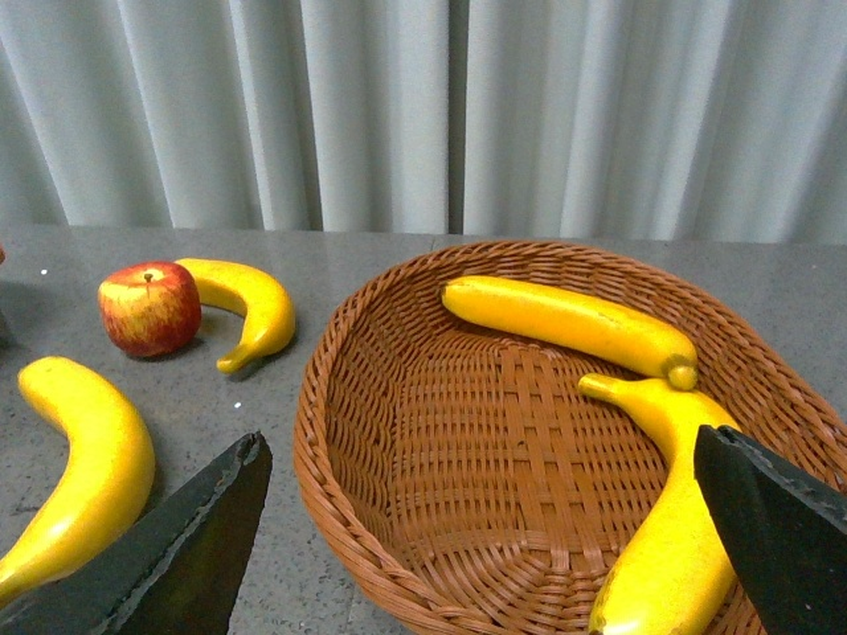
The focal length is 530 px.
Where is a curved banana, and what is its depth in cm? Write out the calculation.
Position in the image: (613, 331)
Opposite edges: (449, 282), (696, 361)
Size in pixels = sqrt((696 - 449)**2 + (361 - 282)**2) = 259 px
Real size ~ 17.7 cm
Distance from the camera = focal length * real size / size in pixels = 530 * 17.7 / 259 = 36.2 cm
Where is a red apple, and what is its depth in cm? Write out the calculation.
Position in the image: (148, 300)
Opposite edges: (141, 264), (159, 353)
Size in pixels = sqrt((159 - 141)**2 + (353 - 264)**2) = 91 px
Real size ~ 6.9 cm
Distance from the camera = focal length * real size / size in pixels = 530 * 6.9 / 91 = 40.2 cm
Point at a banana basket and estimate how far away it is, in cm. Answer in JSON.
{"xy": [478, 492], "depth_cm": 27.8}
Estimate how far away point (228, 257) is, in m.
0.579
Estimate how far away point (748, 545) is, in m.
0.087
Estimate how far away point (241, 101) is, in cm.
59.9
